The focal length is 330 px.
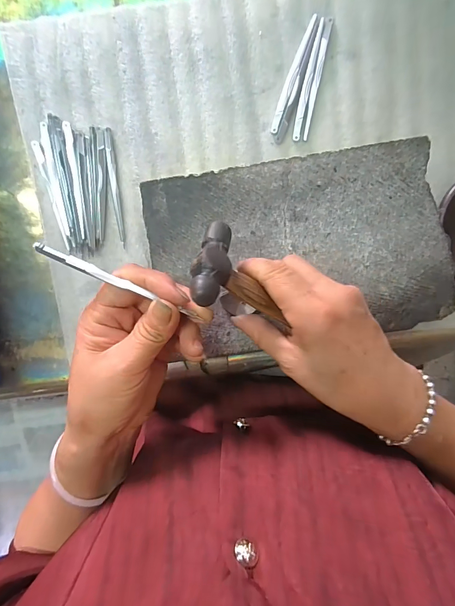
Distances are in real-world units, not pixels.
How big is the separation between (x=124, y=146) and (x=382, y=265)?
25.6 cm

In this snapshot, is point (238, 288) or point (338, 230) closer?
point (238, 288)

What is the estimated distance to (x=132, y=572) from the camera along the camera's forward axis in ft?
0.616

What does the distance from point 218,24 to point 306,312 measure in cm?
27.4

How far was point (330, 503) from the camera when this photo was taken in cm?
20.2

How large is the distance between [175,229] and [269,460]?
0.187 metres

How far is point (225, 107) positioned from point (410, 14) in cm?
17.8

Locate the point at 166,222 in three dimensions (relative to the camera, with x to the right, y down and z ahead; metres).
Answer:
(-0.049, -0.065, 0.266)

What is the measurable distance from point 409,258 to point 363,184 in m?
0.070

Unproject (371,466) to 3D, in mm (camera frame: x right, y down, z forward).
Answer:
(93, 106, 215)

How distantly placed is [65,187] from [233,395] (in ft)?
0.862

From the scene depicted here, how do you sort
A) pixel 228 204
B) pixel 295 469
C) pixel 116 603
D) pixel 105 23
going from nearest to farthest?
pixel 116 603 < pixel 295 469 < pixel 228 204 < pixel 105 23

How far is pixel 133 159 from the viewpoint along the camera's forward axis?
1.032 ft

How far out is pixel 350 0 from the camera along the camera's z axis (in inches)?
11.45

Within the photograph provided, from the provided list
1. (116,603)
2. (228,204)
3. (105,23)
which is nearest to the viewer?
(116,603)

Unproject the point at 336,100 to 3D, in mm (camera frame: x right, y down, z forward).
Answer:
(99, -185, 304)

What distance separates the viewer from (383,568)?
0.173 metres

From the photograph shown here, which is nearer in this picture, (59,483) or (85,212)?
(59,483)

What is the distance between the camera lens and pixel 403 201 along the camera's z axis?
0.863 feet

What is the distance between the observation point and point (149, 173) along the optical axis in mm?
316

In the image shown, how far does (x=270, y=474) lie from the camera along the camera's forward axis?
0.224 meters

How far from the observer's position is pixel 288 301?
0.206 meters
